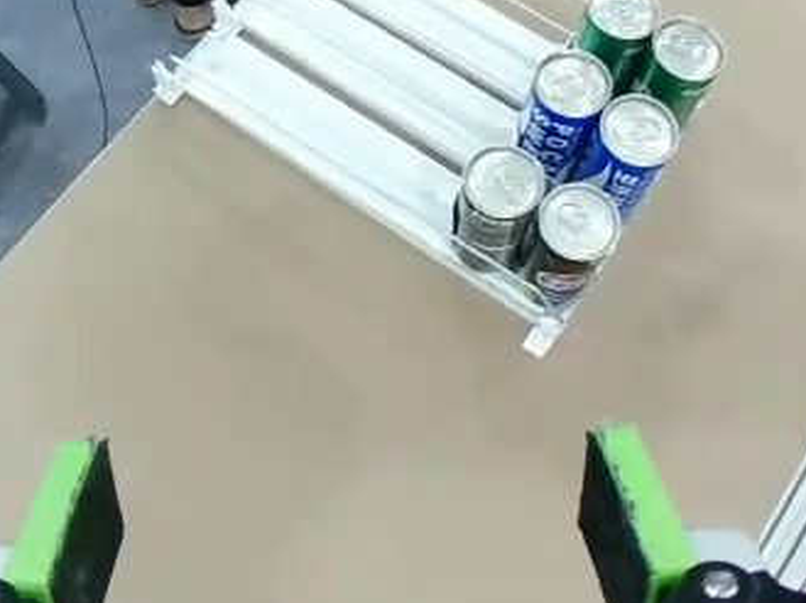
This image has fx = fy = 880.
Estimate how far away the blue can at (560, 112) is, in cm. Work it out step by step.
True span ≈ 4.5 cm
Opposite edges: (532, 100), (595, 128)
Span in pixels = √((595 − 532)² + (128 − 100)²) = 69 px
Depth = focal length × true span / span in pixels = 880 × 4.5 / 69 = 57.4 cm
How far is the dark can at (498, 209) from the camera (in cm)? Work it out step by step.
True span ≈ 5.2 cm
Opposite edges: (458, 196), (533, 221)
Span in pixels = √((533 − 458)² + (221 − 196)²) = 79 px
Depth = focal length × true span / span in pixels = 880 × 5.2 / 79 = 57.9 cm
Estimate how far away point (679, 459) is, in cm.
59.4
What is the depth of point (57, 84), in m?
1.780
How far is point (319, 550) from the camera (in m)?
0.579
